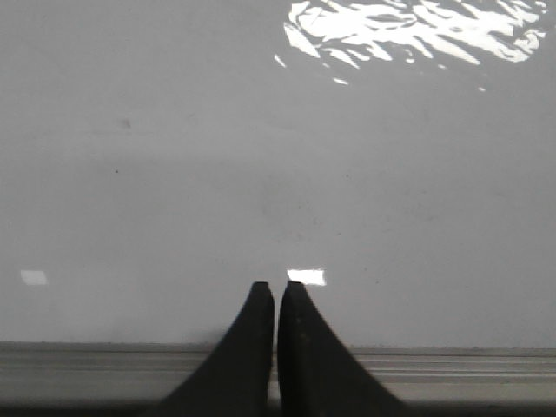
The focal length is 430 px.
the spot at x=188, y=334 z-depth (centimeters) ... 15.6
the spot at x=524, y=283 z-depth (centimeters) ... 15.7
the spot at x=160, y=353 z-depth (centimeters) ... 15.1
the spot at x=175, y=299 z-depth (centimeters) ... 15.6
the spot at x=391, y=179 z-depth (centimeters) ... 15.8
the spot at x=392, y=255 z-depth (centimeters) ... 15.7
